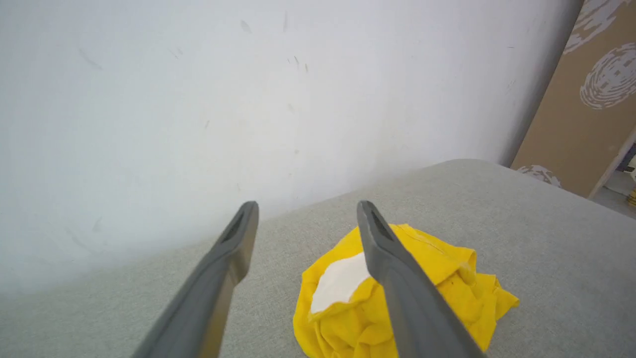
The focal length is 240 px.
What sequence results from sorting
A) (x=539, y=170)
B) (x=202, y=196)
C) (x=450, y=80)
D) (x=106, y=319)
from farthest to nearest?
1. (x=539, y=170)
2. (x=450, y=80)
3. (x=202, y=196)
4. (x=106, y=319)

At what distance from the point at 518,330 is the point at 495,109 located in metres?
0.68

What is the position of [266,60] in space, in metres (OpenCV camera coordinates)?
(-0.076, -0.174, 0.377)

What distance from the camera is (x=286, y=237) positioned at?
350mm

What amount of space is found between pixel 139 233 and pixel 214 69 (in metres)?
0.31

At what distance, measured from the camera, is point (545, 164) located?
81.4 centimetres

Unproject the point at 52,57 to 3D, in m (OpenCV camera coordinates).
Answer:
(-0.312, -0.138, 0.271)

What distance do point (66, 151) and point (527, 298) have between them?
1.935 feet

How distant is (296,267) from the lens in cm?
29.3

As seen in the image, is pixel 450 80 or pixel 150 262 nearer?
pixel 150 262

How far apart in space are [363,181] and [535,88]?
2.249 ft

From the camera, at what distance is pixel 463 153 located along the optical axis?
0.73m

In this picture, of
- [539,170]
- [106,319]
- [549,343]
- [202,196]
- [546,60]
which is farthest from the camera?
[539,170]

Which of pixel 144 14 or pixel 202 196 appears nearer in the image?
pixel 144 14

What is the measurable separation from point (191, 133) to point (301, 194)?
246mm

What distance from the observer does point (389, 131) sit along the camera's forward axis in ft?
1.82

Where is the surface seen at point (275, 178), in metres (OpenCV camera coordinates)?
(-0.080, 0.011, 0.482)

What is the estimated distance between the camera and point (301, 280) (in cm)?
27.5

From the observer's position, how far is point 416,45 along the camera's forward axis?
0.48 m

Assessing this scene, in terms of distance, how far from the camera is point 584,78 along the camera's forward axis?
643 millimetres

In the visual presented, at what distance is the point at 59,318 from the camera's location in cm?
24.1

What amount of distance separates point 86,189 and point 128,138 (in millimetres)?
103

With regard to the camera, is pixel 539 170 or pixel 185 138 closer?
pixel 185 138
